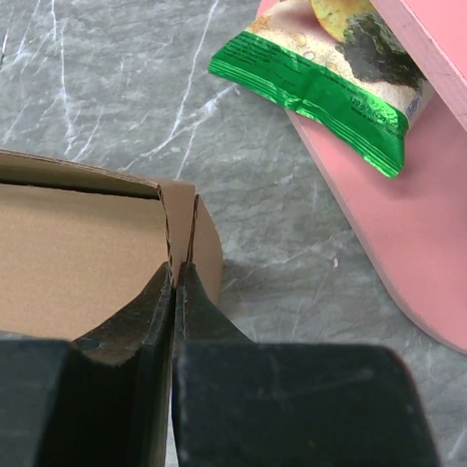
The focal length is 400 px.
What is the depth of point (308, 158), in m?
0.35
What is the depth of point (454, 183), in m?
0.30
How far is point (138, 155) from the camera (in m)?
0.38
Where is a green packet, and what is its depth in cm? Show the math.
Location: (320, 55)
Edges: (261, 16), (421, 110)
Size in pixels = sqrt((421 - 261)^2 + (110 - 16)^2) = 186 px
True size: about 14.0 cm
Distance = focal length * true size / size in pixels = 400 * 14.0 / 186 = 30.1 cm
